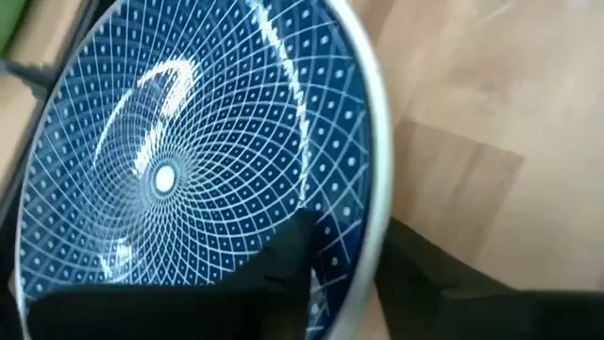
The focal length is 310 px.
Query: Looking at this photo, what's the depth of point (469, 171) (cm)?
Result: 10.8 centimeters.
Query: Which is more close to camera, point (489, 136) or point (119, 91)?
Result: Point (489, 136).
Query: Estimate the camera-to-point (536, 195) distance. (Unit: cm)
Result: 9.8 centimeters.
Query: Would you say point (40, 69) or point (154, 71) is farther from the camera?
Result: Point (40, 69).
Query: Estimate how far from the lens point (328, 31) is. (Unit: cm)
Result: 11.2 centimeters.
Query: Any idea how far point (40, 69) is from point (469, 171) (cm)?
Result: 28.0 centimeters.
